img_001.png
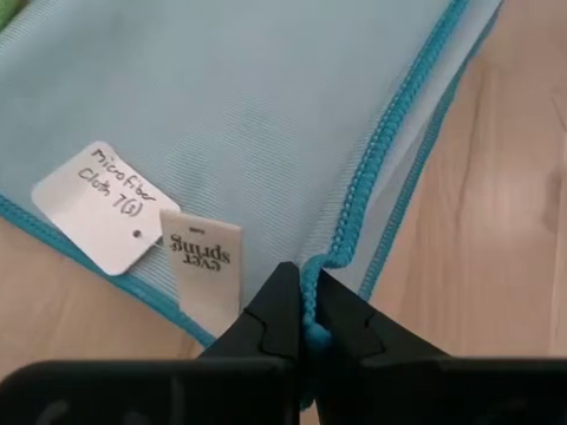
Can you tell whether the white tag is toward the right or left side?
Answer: left
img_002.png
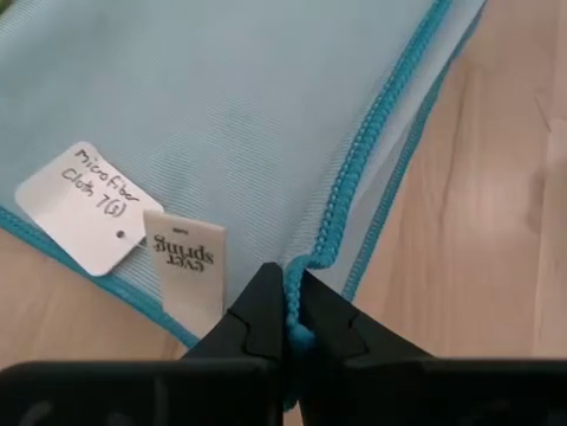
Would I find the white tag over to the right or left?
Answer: left
